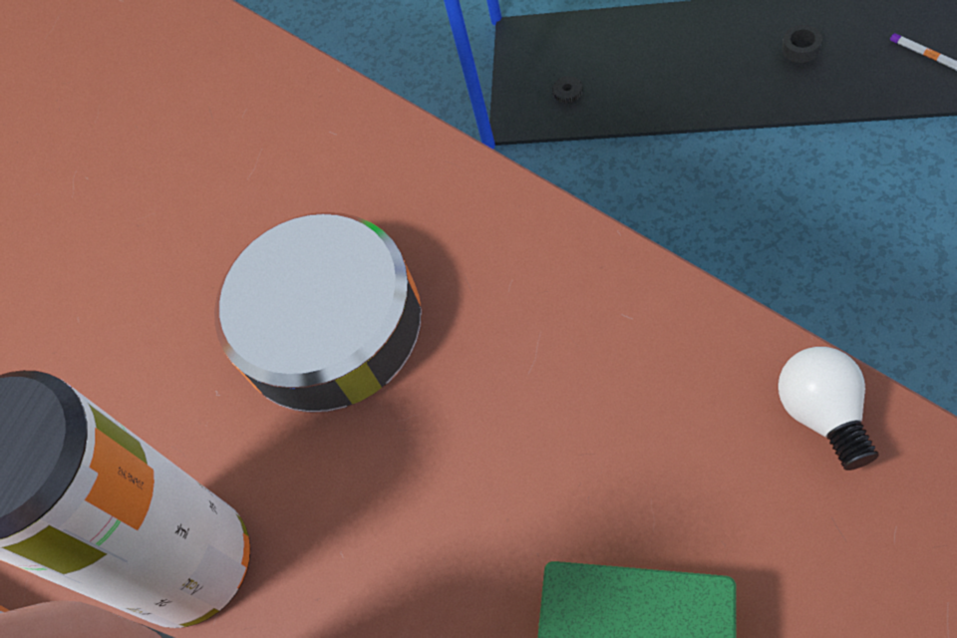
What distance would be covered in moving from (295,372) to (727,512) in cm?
17.7

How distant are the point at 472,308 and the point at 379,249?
0.05 metres

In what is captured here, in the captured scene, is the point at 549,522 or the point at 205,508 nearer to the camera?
the point at 205,508

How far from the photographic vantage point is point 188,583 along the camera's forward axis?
34.5 centimetres

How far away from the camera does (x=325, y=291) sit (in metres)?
0.40

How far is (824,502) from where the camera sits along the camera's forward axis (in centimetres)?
35.9

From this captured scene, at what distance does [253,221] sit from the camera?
0.47 m

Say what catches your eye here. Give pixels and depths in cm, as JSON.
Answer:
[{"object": "bulb", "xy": [828, 401], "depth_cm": 34.9}]

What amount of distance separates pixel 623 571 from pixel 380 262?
0.16 meters

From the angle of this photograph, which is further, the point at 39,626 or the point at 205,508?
the point at 205,508

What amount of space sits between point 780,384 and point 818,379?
18 mm

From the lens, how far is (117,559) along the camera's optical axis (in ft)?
1.00

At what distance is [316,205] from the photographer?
0.47m

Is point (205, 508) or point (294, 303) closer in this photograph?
point (205, 508)

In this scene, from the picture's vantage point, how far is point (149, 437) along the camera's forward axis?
422 millimetres

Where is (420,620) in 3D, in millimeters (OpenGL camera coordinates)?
(-22, -115, -364)

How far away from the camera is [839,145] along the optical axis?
120.1 cm

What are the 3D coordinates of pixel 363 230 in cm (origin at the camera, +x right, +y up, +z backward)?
(-5.0, 3.8, -41.1)
